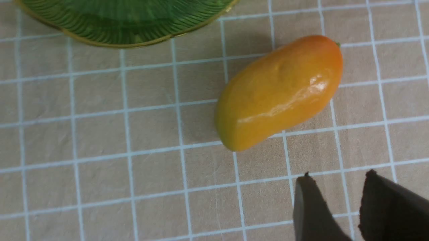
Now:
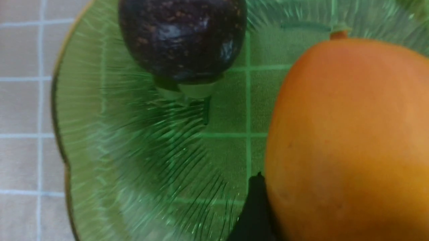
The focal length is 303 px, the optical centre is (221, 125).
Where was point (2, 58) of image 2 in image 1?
out of view
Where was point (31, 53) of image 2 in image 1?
out of view
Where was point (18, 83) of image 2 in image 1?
out of view
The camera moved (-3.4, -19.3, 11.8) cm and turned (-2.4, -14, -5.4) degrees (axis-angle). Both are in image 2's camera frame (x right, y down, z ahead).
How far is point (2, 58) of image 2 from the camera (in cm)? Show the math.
In image 1: out of view, so can't triangulate
Depth: about 23.0 cm
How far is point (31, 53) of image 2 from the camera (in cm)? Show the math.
In image 1: out of view, so can't triangulate
Depth: about 22.4 cm
